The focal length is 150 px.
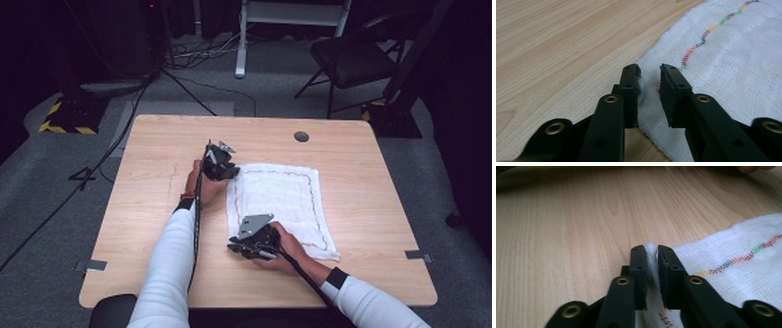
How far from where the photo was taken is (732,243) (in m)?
0.12

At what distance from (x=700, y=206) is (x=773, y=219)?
0.07m

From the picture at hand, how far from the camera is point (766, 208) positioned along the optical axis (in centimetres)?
15.1

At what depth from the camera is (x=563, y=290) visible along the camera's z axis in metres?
0.10

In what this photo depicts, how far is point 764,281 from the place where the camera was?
91 mm

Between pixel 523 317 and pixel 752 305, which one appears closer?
pixel 752 305

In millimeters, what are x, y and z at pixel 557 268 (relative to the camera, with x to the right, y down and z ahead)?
(-60, 16, 108)

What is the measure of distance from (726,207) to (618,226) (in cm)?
11.1

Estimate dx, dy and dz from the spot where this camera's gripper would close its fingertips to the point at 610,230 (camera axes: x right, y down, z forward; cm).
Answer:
(-3.3, -2.1, 1.4)

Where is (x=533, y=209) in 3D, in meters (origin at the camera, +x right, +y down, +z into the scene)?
(-0.095, -0.034, 0.132)

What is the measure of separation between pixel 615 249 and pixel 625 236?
0.01 m

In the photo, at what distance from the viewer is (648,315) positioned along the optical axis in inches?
3.17

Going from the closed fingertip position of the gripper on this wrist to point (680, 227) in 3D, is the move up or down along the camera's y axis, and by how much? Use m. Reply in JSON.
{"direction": "up", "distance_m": 0.024}

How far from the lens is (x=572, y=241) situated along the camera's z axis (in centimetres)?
11.9

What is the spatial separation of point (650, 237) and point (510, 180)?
0.15 metres

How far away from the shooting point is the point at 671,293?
0.07 metres

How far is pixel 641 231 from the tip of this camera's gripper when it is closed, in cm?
2.6

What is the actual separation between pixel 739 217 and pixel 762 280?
0.247ft

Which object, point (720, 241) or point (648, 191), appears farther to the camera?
point (648, 191)

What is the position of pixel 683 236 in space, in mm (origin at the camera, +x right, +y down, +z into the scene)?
(40, -9, 129)

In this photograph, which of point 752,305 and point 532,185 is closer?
point 752,305

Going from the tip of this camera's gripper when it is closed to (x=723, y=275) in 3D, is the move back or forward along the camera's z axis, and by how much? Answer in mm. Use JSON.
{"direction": "back", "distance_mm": 19}

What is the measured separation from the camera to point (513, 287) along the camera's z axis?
10.0cm

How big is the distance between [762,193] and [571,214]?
20.2 cm

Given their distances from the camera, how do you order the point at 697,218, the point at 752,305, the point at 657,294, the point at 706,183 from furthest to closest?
the point at 706,183, the point at 697,218, the point at 657,294, the point at 752,305

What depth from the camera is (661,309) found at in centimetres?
8.2

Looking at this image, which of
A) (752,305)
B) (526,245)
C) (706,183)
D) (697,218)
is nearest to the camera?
(752,305)
